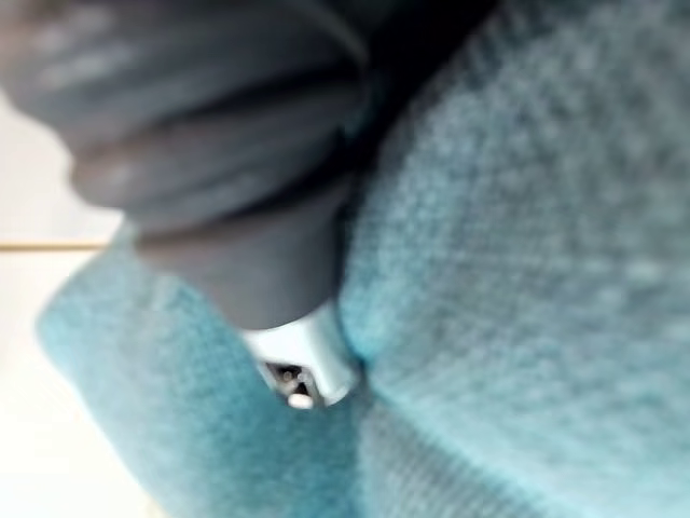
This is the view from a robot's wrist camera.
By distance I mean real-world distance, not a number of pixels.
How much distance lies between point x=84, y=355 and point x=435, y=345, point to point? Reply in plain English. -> The direct distance between point x=84, y=355 and point x=435, y=345 works out to 108 mm.
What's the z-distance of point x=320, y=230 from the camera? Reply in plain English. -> Seen from the camera, point x=320, y=230 lies at a depth of 63 mm.
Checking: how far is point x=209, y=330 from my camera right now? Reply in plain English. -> Relative to the camera, point x=209, y=330 sits at a depth of 91 mm.
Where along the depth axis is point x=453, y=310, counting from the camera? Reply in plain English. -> From the lens, point x=453, y=310 is about 60 mm away.
